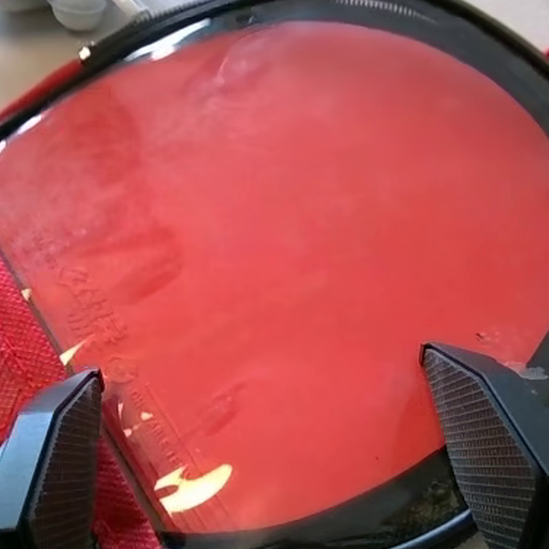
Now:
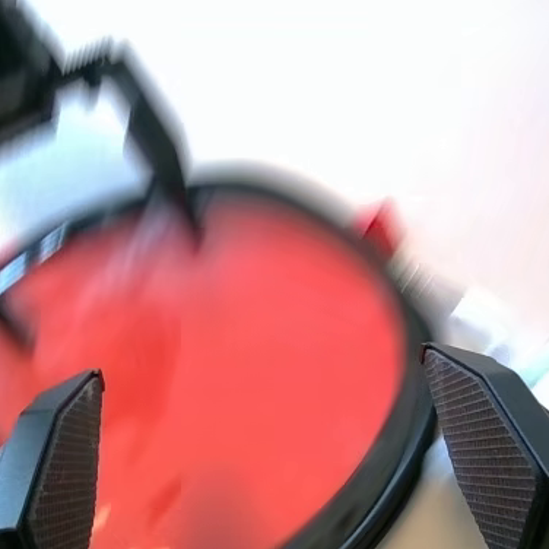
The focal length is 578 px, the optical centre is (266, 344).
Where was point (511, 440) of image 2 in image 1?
on the gripper
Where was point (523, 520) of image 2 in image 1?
on the gripper
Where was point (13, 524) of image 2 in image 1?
on the gripper
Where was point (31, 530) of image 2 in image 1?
on the gripper
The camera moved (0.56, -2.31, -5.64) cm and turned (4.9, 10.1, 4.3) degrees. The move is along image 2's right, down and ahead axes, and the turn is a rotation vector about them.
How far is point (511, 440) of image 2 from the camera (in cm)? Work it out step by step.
Same point in image 1: it moves with the camera, so can't triangulate
Depth ~ 8.8 cm
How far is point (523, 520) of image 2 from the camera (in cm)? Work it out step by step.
Same point in image 1: it moves with the camera, so can't triangulate
Depth ~ 8.5 cm
